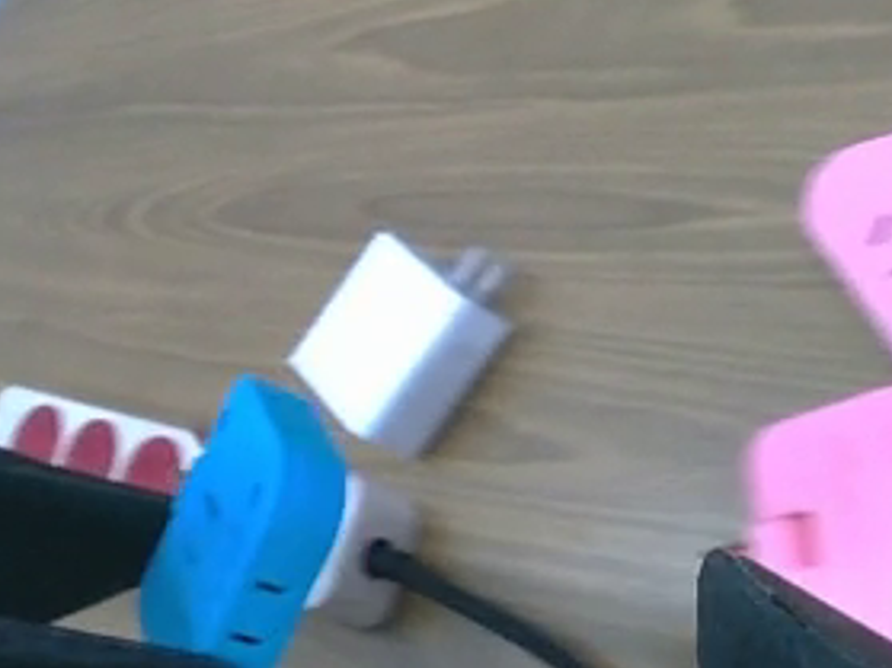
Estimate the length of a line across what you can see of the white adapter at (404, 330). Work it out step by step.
Real size ≈ 5.6 cm
Endpoints: (341, 287), (475, 380)
Size in pixels = √((475 − 341)² + (380 − 287)²) = 163 px
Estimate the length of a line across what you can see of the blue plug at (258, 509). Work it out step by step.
Real size ≈ 5.5 cm
Endpoints: (197, 649), (306, 403)
Size in pixels = √((306 − 197)² + (649 − 403)²) = 269 px
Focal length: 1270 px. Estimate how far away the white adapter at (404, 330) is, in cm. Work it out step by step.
Distance from the camera = focal length × real size / size in pixels = 1270 × 5.6 / 163 = 43.6 cm
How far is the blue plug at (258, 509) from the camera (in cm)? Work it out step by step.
Distance from the camera = focal length × real size / size in pixels = 1270 × 5.5 / 269 = 26.0 cm
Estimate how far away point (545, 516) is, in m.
0.382
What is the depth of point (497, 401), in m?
0.409
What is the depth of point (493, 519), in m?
0.395
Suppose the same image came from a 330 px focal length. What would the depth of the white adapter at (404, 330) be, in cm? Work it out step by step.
Distance from the camera = focal length × real size / size in pixels = 330 × 5.6 / 163 = 11.3 cm
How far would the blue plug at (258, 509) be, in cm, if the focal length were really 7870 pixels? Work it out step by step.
Distance from the camera = focal length × real size / size in pixels = 7870 × 5.5 / 269 = 160.9 cm
